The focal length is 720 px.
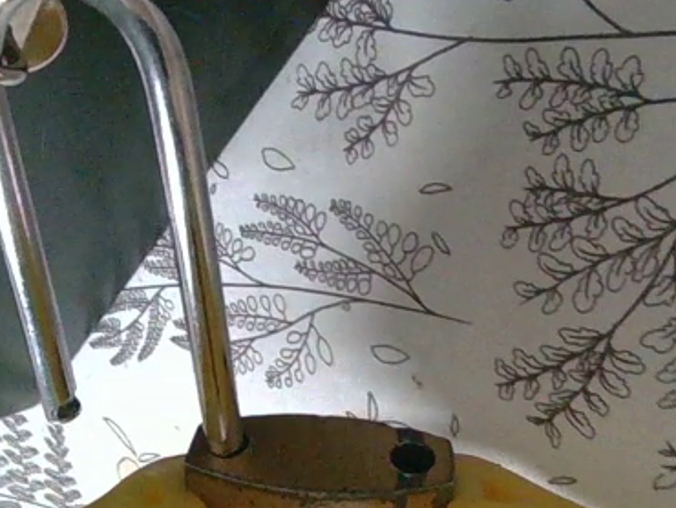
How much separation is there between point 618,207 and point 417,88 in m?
0.03

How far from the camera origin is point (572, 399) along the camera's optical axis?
0.10m

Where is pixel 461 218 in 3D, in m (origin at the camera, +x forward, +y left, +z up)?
(0.103, -0.018, 0.005)

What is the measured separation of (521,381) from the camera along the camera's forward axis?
10.2 cm

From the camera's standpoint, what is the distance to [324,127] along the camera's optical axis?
4.48 inches

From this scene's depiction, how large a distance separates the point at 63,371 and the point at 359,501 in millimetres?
46

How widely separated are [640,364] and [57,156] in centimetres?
9.3

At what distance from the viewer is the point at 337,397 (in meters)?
0.12

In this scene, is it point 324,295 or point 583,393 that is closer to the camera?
point 583,393

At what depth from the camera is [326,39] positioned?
0.11 meters

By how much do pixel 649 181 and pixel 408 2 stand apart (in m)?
0.04

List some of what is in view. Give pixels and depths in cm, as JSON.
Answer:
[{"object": "thin silvery shackle", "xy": [179, 163], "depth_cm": 7.4}, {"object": "floral-papered bench", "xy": [636, 163], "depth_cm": 8.9}]

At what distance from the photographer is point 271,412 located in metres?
0.13

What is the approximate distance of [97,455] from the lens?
0.16m

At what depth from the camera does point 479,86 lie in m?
0.10

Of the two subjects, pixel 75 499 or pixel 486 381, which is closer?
pixel 486 381

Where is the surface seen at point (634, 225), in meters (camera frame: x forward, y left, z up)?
(0.090, -0.037, 0.004)

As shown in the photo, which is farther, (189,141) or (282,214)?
(282,214)
